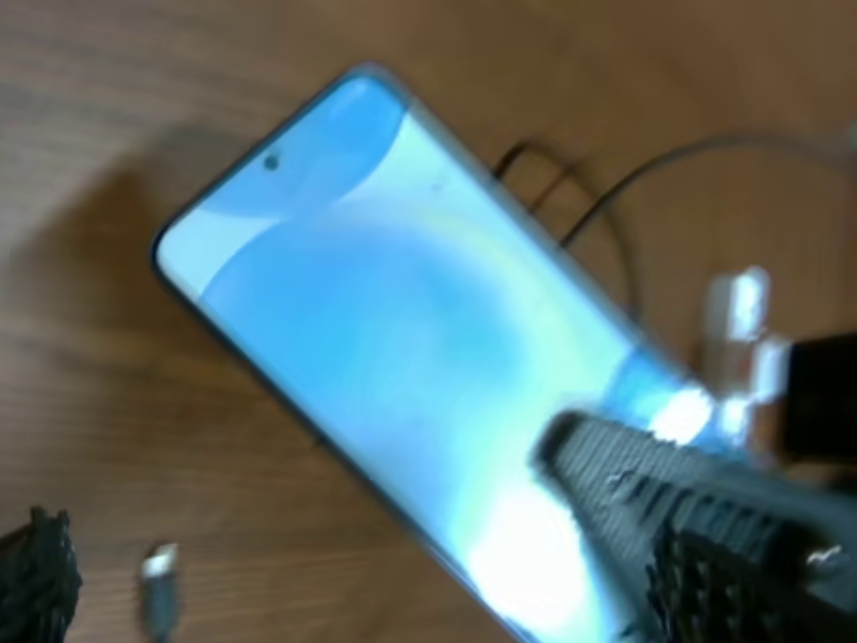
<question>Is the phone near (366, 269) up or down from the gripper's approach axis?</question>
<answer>Up.</answer>
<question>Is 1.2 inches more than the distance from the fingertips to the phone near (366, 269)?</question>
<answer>No.</answer>
